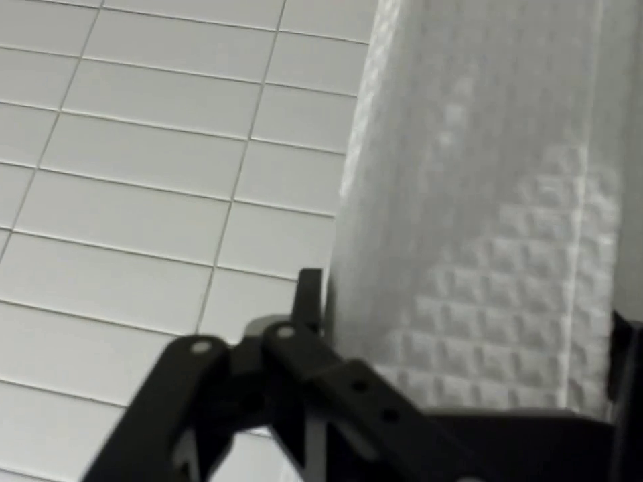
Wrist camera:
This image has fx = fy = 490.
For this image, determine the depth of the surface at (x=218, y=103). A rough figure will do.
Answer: 23 inches
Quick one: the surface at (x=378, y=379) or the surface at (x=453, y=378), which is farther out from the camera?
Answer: the surface at (x=453, y=378)
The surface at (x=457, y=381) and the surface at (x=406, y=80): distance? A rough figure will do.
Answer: 4 inches
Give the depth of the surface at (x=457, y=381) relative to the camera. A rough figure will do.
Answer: 5 inches
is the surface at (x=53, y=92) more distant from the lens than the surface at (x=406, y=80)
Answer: yes
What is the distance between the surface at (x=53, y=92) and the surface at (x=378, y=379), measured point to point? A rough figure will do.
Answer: 25 inches
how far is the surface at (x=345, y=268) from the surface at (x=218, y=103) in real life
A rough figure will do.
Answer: 19 inches
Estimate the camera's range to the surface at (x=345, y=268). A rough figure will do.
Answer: 6 inches
